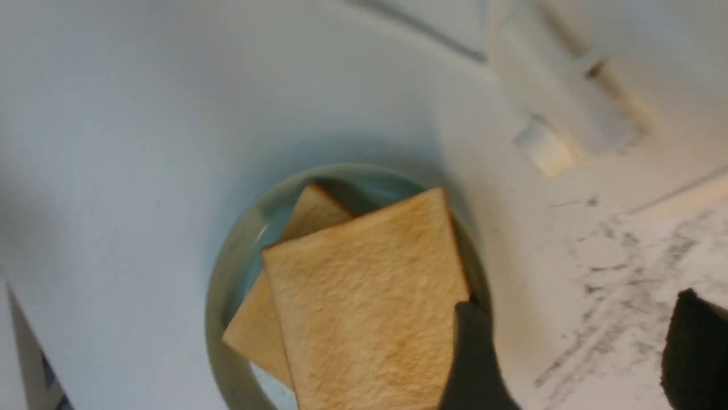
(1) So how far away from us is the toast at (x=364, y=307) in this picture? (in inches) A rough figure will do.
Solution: 12
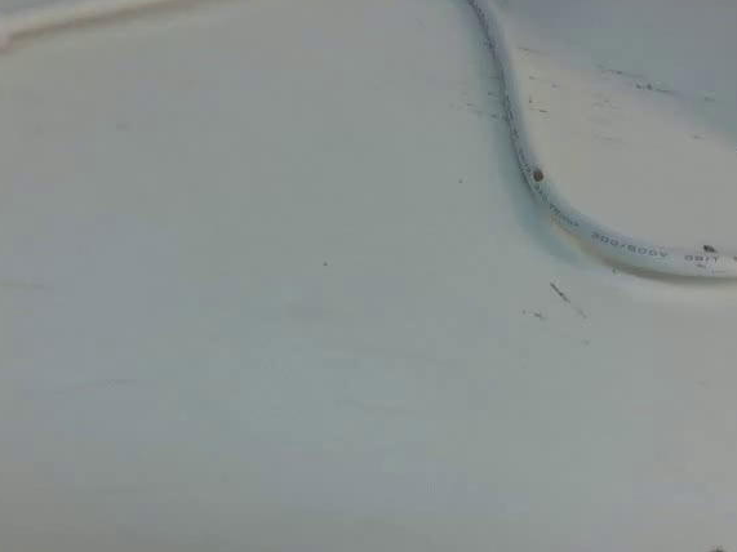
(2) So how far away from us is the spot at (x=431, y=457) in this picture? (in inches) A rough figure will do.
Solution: 10
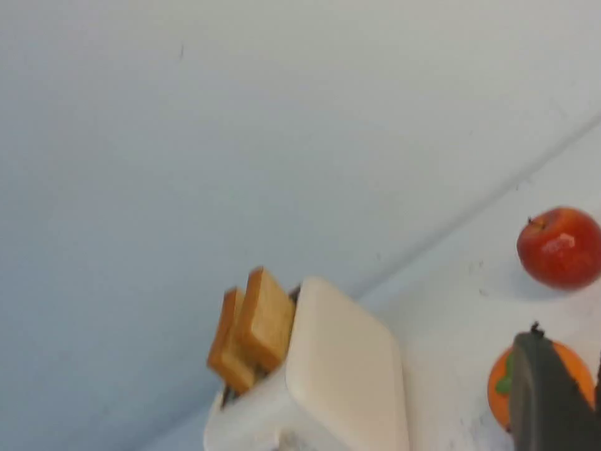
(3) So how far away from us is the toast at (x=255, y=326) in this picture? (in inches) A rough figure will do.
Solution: 20
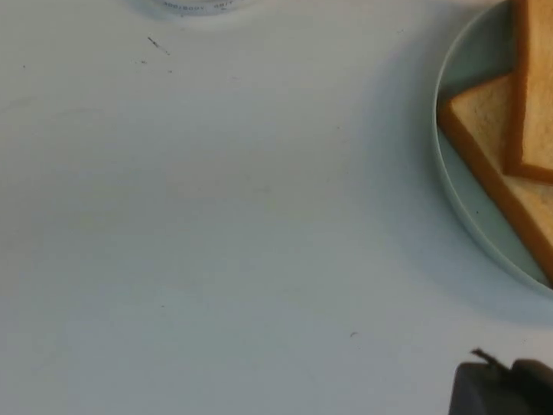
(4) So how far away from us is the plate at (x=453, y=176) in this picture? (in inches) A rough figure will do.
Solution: 15
